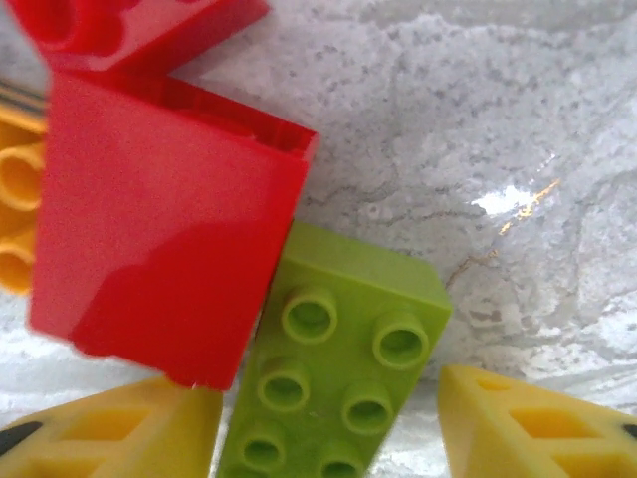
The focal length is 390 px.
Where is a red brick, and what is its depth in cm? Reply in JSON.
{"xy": [164, 229], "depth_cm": 5.1}
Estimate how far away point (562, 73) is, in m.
0.070
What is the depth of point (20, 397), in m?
0.104
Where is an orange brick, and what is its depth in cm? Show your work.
Location: (15, 213)
Edges: (22, 113), (22, 295)
Size in the image = 295 − 113 = 182 px
Actual size ≈ 3.0 cm
Distance from the camera = focal length × actual size / size in the image = 390 × 3.0 / 182 = 6.4 cm
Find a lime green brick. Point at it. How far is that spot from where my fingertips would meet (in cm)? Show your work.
Where the fingertips would meet: at (328, 386), depth ≈ 9.3 cm
Lime green brick: at (343, 363), depth ≈ 7.1 cm
Forward = object depth − fingertip depth = 7.1 − 9.3 = -2.2 cm
Right of the fingertips ≈ 0.2 cm
Down from the fingertips ≈ -1.2 cm
Distance = √(forward² + right² + down²) = √((-2.2)² + 0.2² + (-1.2)²) = 2.5 cm
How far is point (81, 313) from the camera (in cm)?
5.6
